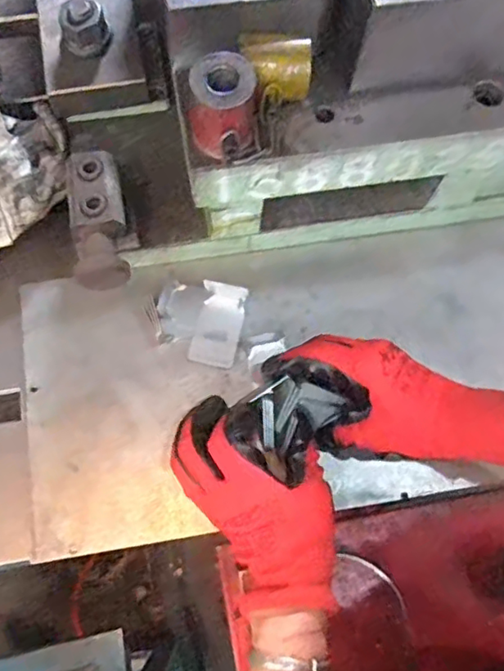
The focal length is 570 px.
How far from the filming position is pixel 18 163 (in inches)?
17.58

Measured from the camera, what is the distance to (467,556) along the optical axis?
0.520 meters

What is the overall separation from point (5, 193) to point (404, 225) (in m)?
0.324

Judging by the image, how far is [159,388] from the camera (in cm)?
44.8

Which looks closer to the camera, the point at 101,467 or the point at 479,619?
the point at 101,467

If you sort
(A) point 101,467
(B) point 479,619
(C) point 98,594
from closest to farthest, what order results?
(A) point 101,467, (B) point 479,619, (C) point 98,594

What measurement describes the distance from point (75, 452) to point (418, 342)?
0.938 ft

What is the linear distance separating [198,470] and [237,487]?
29 mm

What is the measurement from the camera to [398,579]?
19.87 inches

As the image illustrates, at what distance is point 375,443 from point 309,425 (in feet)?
0.182

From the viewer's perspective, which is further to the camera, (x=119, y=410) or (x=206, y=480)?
(x=119, y=410)

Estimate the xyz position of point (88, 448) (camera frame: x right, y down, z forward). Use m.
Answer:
(-0.124, 0.086, 0.434)

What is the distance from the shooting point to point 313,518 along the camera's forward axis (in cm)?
37.6

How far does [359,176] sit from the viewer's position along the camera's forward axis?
410 millimetres

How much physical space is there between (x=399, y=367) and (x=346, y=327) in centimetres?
10.2

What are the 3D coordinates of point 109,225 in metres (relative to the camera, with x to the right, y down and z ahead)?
(-0.102, -0.079, 0.407)

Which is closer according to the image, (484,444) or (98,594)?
(484,444)

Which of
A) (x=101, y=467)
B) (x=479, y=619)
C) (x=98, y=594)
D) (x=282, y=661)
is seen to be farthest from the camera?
(x=98, y=594)

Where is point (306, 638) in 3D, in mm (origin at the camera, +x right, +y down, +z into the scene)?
(33, 187, 353)

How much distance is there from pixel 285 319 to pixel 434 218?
6.00 inches

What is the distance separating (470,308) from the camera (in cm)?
48.7

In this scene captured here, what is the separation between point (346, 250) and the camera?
49.9 cm

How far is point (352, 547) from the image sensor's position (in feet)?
1.675
